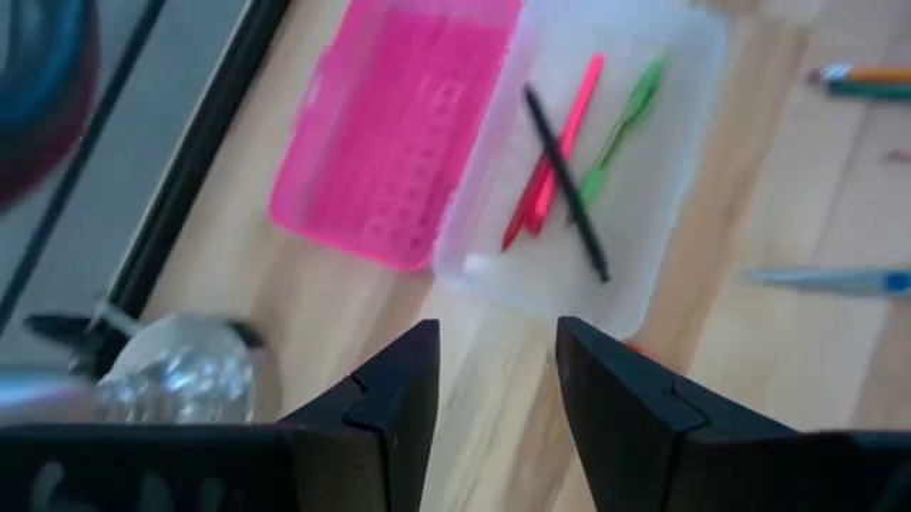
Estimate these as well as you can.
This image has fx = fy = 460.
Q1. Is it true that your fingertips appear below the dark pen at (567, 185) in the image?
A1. yes

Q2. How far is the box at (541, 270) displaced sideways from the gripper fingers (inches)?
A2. right by 1.8 inches

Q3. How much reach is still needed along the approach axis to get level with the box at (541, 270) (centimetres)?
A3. around 19.3 centimetres

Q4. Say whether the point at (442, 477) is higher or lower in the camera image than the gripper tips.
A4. lower

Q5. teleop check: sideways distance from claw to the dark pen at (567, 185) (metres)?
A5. right by 0.061 metres

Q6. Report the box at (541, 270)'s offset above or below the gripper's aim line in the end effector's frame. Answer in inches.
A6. down by 2.3 inches

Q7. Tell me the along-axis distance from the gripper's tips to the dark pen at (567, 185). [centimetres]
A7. around 21.0 centimetres

